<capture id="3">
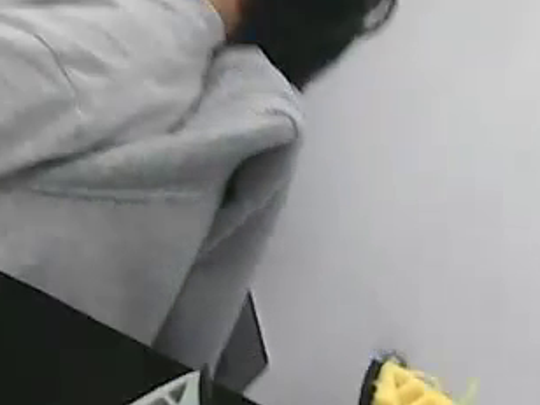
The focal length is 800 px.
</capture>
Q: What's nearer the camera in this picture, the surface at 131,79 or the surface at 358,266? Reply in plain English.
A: For the surface at 131,79 versus the surface at 358,266, closer to the camera is the surface at 131,79.
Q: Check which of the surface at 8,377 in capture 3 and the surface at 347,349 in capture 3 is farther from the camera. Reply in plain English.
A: Of the surface at 8,377 in capture 3 and the surface at 347,349 in capture 3, the more remote from the camera is the surface at 347,349 in capture 3.
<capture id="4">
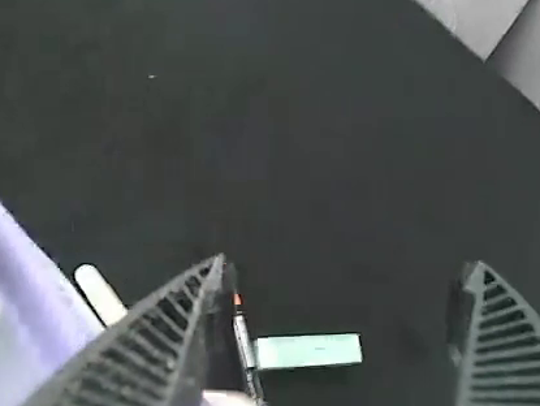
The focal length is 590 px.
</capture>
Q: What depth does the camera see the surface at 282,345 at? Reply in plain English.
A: The picture puts the surface at 282,345 at a depth of 13.0 inches.
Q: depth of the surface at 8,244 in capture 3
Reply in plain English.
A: Along the camera's viewing axis, the surface at 8,244 in capture 3 is 20.9 inches out.
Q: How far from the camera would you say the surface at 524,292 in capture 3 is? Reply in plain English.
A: The surface at 524,292 in capture 3 has a depth from the camera of 34.4 inches.
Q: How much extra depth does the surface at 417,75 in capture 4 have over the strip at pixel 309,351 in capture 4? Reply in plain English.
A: From the camera, the surface at 417,75 in capture 4 is more distant than the strip at pixel 309,351 in capture 4 by 3.8 inches.
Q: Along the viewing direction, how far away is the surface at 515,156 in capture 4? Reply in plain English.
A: The surface at 515,156 in capture 4 sits 16.9 inches from the camera.
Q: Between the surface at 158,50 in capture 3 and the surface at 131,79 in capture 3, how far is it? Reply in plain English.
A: In the real scene, the surface at 131,79 in capture 3 and the surface at 158,50 in capture 3 are separated by 1.5 inches, point to point.
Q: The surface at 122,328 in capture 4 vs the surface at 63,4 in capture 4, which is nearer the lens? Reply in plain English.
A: Between the surface at 122,328 in capture 4 and the surface at 63,4 in capture 4, the one that comes first in depth is the surface at 122,328 in capture 4.
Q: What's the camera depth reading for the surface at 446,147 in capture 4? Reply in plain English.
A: As far as I can tell, the surface at 446,147 in capture 4 is 16.3 inches from the camera.
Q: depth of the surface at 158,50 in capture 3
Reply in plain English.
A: The distance from the camera to the surface at 158,50 in capture 3 is 23.1 inches.
